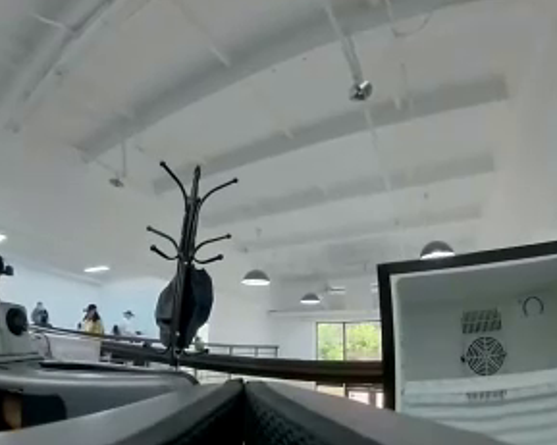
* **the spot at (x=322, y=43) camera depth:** 285.5 centimetres
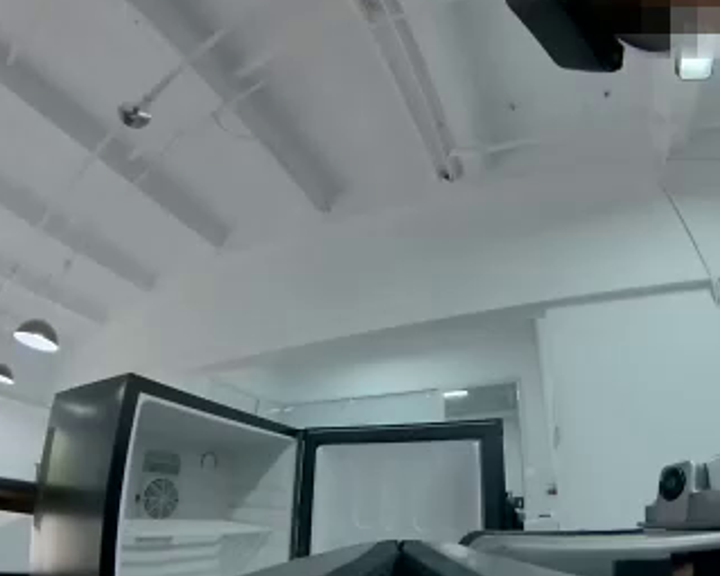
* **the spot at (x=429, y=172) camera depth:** 343.7 centimetres
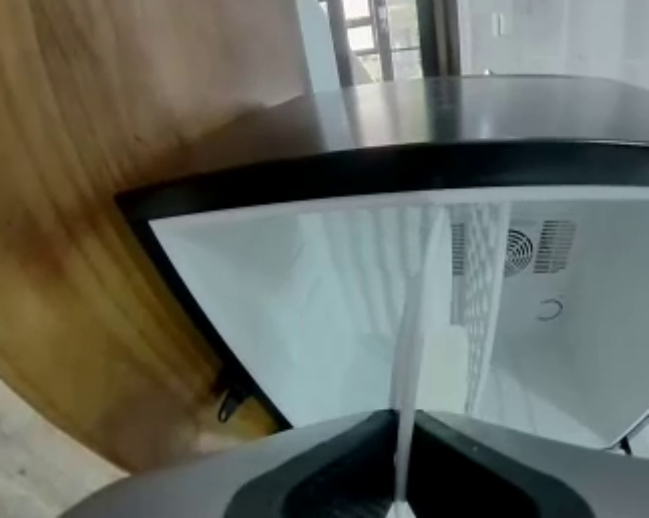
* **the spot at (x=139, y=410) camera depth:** 20.3 centimetres
